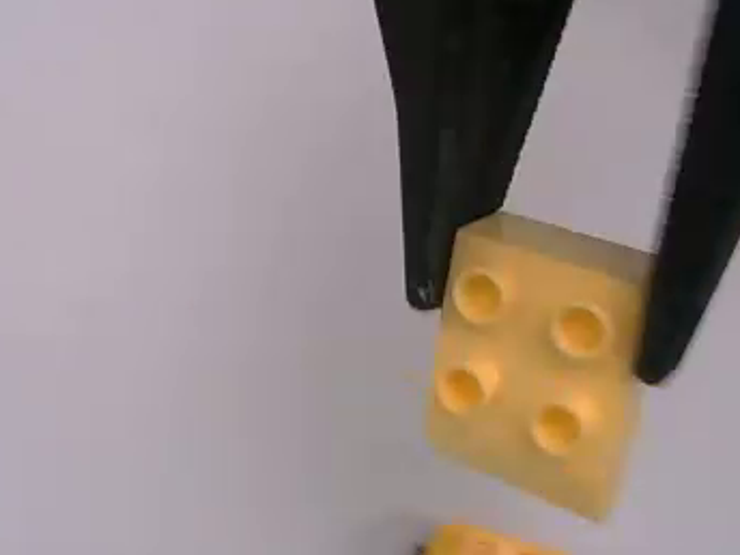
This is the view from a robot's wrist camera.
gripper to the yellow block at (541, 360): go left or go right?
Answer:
right
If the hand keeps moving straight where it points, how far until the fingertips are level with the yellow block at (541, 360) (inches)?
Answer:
roughly 1.3 in
